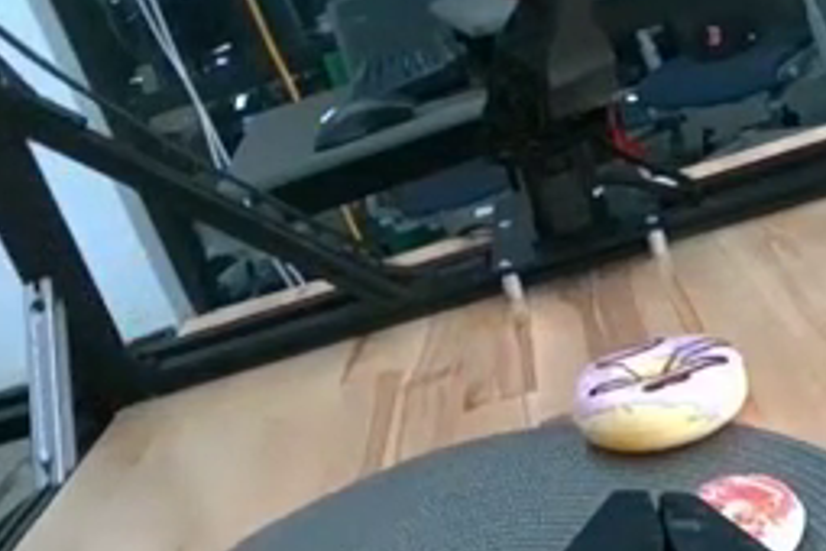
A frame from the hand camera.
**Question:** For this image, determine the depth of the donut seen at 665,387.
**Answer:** Somewhere near 0.473 m.

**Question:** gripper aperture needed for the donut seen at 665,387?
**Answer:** I'd say 0.077 m.

